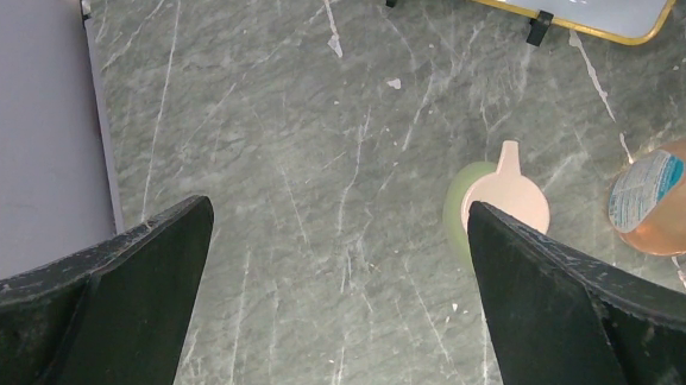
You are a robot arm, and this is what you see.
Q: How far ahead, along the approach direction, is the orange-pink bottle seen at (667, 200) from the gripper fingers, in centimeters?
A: Close to 9.1 centimeters.
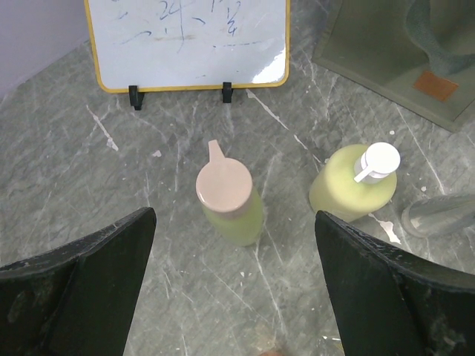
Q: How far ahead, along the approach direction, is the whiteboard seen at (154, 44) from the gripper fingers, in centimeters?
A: Close to 35.5 centimeters.
